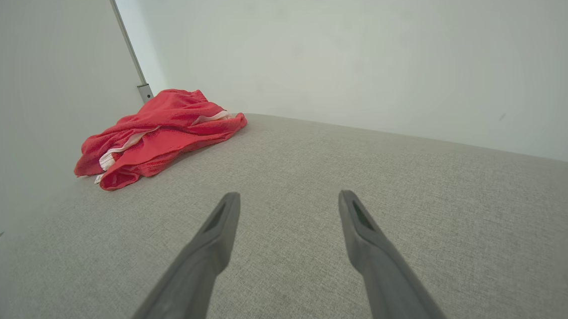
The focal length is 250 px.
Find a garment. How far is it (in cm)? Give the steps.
Position in the image: (180, 122)
Opposite edges: (75, 173), (216, 104)
Span in the image = sqrt((216 - 75)^2 + (173 - 104)^2) = 157 px
Real span: about 26.0 cm
Distance = focal length * real span / span in the image = 250 * 26.0 / 157 = 41.4 cm
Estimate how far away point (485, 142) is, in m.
0.465
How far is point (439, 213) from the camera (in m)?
0.210
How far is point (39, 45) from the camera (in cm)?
70.0
